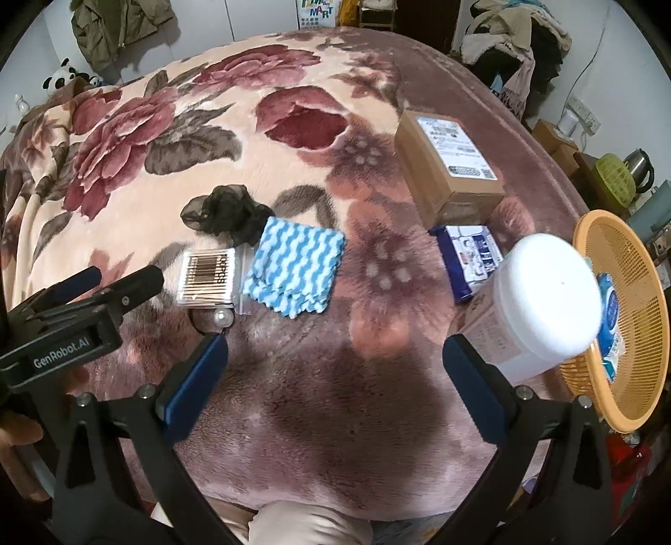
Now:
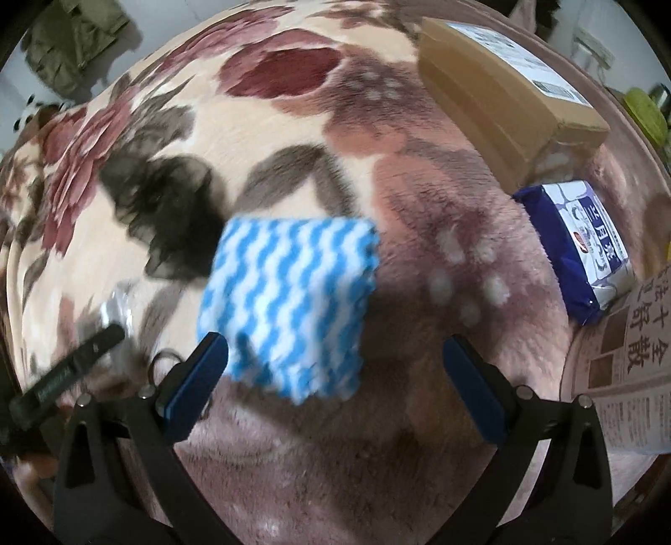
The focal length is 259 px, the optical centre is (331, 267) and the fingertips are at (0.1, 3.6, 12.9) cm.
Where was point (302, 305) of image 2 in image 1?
[306, 265]
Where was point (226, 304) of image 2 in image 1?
[268, 259]
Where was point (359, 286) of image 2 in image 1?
[334, 261]
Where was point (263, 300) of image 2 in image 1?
[287, 260]
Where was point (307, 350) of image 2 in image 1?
[305, 287]
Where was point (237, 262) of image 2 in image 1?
[276, 239]
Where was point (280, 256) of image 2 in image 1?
[298, 241]
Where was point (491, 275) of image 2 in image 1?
[401, 267]
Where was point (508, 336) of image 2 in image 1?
[406, 299]
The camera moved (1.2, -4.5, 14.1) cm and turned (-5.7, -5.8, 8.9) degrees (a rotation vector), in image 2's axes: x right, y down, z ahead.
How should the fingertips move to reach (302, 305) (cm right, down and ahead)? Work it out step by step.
In image 1: (306, 265)
Lens distortion: small
Corrected for the turn = (306, 265) rotated by (5.7, 5.8, -8.9) degrees = (330, 241)
Parallax in y = 241 - 305 = -64 px
Pixels from centre = 241 - 267 = -26 px
Depth = (focal length * move down - pixels from centre * move ahead) / parallax = (259 * (-4.5) - (-26) * 14.1) / (-64) = (-1165.5 - (-366.6)) / (-64) = -798.9 / (-64) = 12.5 cm
Right of the camera = (x - centre x) * depth / focal length = (302 - 331) * 12.5 / 259 = -1.4 cm
Down from the camera = (y - centre y) * depth / focal length = (305 - 267) * 12.5 / 259 = 1.8 cm
From the fingertips = (right, down, depth) - fingertips = (-1.4, 1.8, 12.5) - (0.1, 3.6, 12.9) = (-1.5, -1.8, -0.4) cm
Between the fingers? no
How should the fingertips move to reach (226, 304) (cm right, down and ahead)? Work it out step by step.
In image 1: (268, 259)
Lens distortion: small
Corrected for the turn = (268, 259) rotated by (5.7, 5.8, -8.9) degrees = (292, 241)
Parallax in x = 292 - 226 = 66 px
Pixels from centre = 292 - 331 = -39 px
Depth = (focal length * move right - pixels from centre * move ahead) / parallax = (259 * 1.2 - (-39) * 14.1) / 66 = (310.8 - (-549.9)) / 66 = 860.7 / 66 = 13.0 cm
Right of the camera ~ -5.6 cm
Down from the camera ~ 2.0 cm
From the fingertips = (right, down, depth) - fingertips = (-5.6, 2.0, 13.0) - (0.1, 3.6, 12.9) = (-5.7, -1.6, 0.1) cm
Between the fingers? no
